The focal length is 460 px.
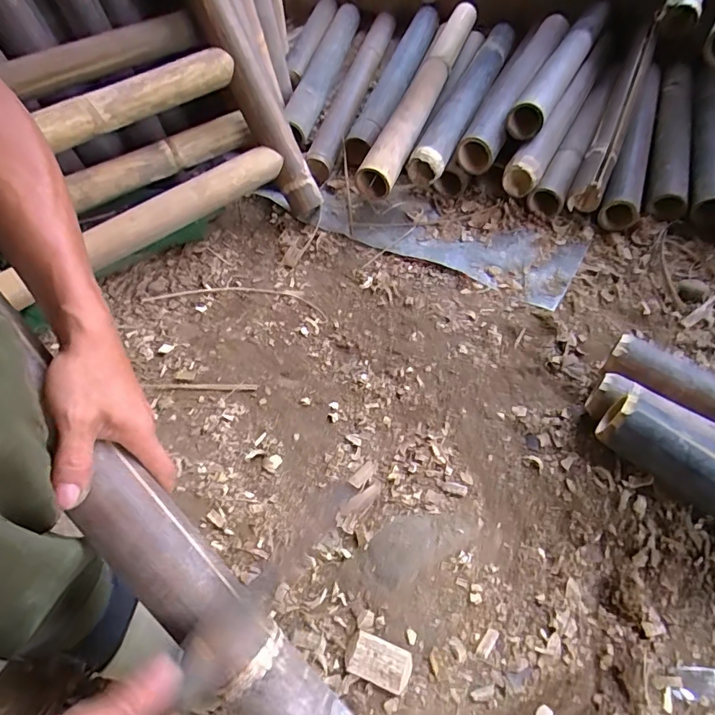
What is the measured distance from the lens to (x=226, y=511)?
52.8 centimetres

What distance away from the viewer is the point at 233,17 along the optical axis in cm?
68.6

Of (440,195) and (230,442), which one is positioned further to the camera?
(440,195)

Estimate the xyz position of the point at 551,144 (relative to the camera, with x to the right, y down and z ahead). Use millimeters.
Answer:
(341, -375, 813)

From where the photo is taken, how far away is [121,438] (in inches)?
13.50

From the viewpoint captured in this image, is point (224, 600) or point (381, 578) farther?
point (381, 578)

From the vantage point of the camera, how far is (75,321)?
12.90 inches

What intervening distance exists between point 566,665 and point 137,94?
0.844 meters

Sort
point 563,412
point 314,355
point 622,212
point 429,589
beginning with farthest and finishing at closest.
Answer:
point 622,212, point 314,355, point 563,412, point 429,589

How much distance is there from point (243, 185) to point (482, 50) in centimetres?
63.4

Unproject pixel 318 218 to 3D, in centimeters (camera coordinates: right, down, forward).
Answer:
(-6.8, -24.4, 81.0)

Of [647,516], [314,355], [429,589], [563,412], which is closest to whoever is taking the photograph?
[429,589]

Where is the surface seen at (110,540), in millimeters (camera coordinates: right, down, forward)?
(-175, 130, 328)

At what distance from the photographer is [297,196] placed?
79.1cm

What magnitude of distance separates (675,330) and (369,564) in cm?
53.6

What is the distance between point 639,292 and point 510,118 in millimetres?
350

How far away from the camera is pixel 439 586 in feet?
1.546

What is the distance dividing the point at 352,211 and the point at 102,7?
1.589 feet

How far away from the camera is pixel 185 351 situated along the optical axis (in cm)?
67.5

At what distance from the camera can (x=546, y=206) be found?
0.782m

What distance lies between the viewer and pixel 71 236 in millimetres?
349

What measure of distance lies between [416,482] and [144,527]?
30.3 cm

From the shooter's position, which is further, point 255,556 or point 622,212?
point 622,212
